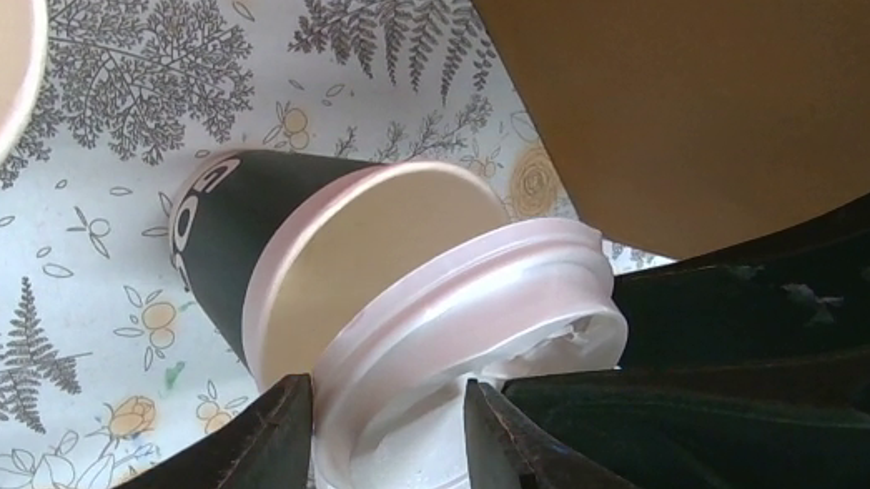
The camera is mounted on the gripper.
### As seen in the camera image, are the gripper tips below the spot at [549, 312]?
Yes.

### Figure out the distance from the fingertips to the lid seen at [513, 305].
Roughly 3.5 cm.

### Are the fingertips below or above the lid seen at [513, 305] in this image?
Below.

